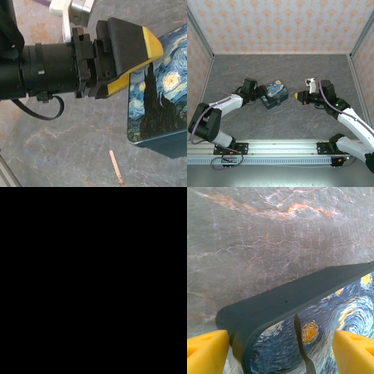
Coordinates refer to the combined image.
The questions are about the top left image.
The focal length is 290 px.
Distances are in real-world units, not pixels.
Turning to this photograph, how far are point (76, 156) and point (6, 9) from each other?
296mm

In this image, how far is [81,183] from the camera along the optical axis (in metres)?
0.456

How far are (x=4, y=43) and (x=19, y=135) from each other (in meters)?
0.451

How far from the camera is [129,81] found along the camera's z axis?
0.353 m

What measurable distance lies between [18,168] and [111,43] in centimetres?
44.2

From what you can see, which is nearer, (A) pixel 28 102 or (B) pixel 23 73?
(B) pixel 23 73

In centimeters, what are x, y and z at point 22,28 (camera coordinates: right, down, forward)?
(-17.3, -16.3, 75.0)

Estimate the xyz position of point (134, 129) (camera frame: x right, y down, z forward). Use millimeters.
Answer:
(46, 39, 307)

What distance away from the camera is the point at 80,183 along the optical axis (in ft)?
1.503

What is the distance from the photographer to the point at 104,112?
1.588 feet

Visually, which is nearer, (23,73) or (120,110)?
(23,73)

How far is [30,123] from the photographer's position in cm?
67.7

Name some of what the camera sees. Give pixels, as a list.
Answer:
- key (117, 171)

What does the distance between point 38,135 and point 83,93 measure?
325mm

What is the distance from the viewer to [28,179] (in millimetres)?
586

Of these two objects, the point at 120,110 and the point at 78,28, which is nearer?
the point at 78,28

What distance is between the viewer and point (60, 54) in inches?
11.82

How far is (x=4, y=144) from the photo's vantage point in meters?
0.733
